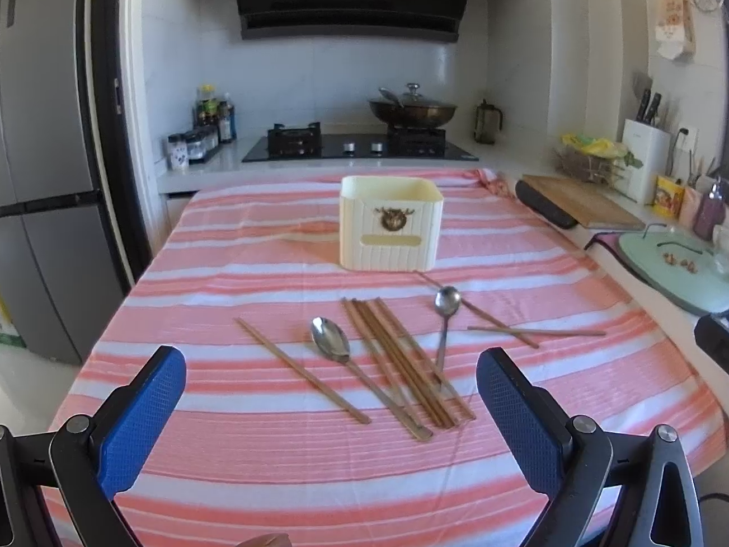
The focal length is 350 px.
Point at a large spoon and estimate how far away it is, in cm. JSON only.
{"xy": [328, 336], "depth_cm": 39.8}
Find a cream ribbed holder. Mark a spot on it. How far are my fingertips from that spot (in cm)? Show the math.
Where the fingertips would meet: at (329, 341), depth ≈ 13.1 cm
Cream ribbed holder: at (390, 218), depth ≈ 50.7 cm
Ahead = object depth - fingertip depth = 50.7 - 13.1 = 37.6 cm
Right of the fingertips ≈ 9.0 cm
Down from the fingertips ≈ -8.4 cm
Total distance = sqrt(ahead^2 + right^2 + down^2) = sqrt(37.6^2 + 9.0^2 + (-8.4)^2) = 39.6 cm
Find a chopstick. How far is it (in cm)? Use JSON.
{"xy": [300, 369], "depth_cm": 37.4}
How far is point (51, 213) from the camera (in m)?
0.86
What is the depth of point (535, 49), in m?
0.90
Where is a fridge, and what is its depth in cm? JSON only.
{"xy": [51, 154], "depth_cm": 77.8}
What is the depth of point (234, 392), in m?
0.34
